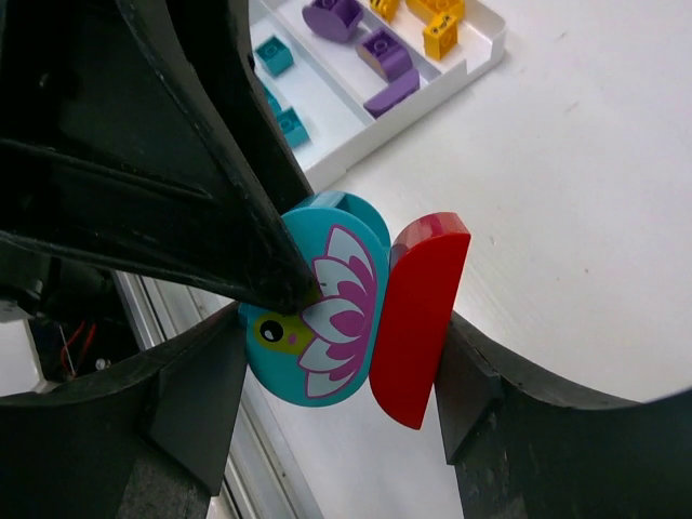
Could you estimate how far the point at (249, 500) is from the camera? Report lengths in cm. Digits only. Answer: 34.3
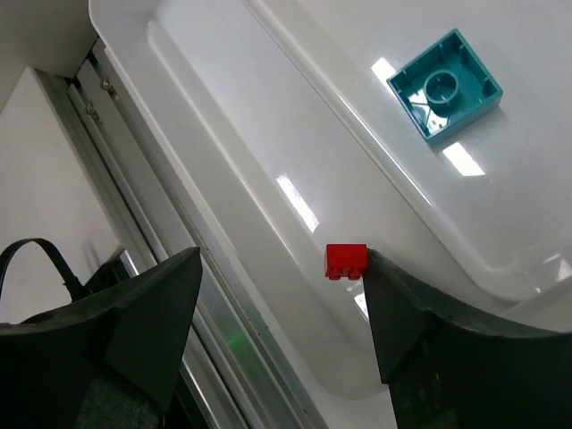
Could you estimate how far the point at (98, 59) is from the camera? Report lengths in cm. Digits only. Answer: 30.2
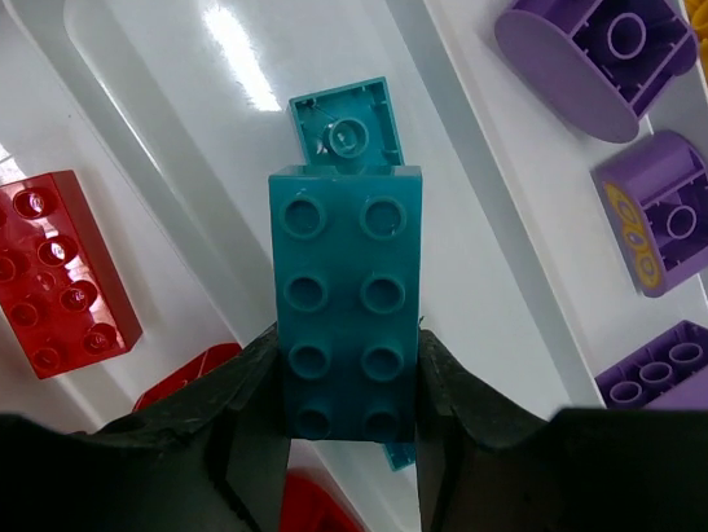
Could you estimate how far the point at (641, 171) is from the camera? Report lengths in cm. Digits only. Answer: 18.9
